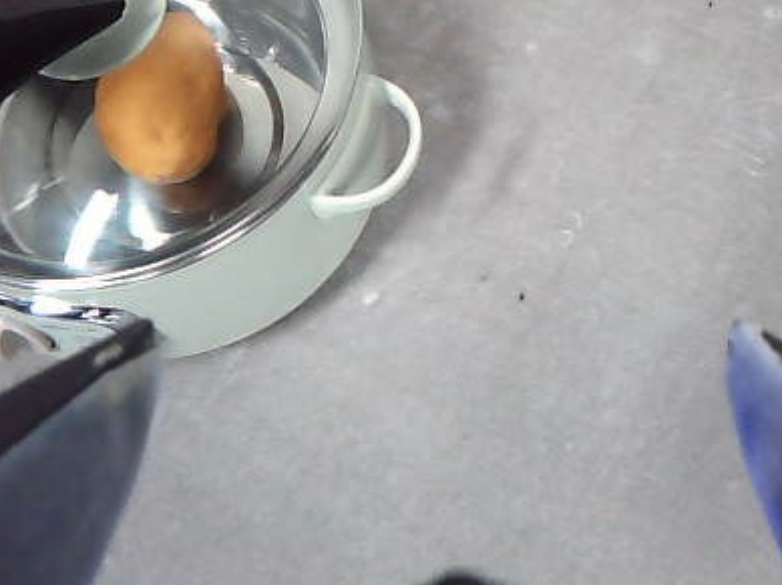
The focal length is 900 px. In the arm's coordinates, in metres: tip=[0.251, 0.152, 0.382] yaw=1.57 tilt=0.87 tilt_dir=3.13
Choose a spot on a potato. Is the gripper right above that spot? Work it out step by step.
Potato: at (159, 99)
Spot straight below the gripper: (426, 570)
Offset right in the picture ≈ -0.137 m
Offset up in the picture ≈ 0.203 m
Picture right, in the arm's axes = (cos(yaw), sin(yaw)) = (cos(1.57), sin(1.57)) = (0.001, 1.000)
Picture up, in the arm's axes = (-sin(yaw), cos(yaw)) = (-1.000, 0.001)
Move = offset right × picture right + offset up × picture up = -0.137 × (0.001, 1.000) + 0.203 × (-1.000, 0.001) = (-0.203, -0.137) m
New position = tip + move = (0.251, 0.152) + (-0.203, -0.137) = (0.048, 0.015) m
Distance to move = √((-0.203)² + (-0.137)²) = 0.245 m
Lined up (within 0.02 m)? 0.245 ≥ 0.02, so no
